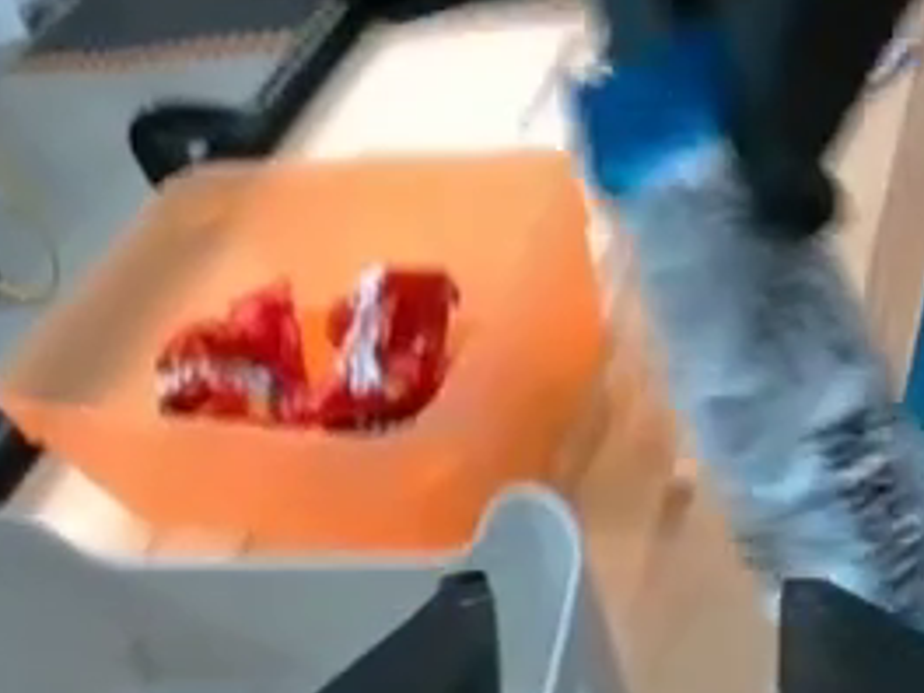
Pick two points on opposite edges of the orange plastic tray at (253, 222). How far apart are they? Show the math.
True size ≈ 20.4 cm
Edge pixels: (0, 371), (601, 345)
Size in the image = √((601 - 0)² + (371 - 345)²) = 602 px
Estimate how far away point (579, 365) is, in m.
0.37
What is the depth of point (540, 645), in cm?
27.4
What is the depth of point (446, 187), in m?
0.39
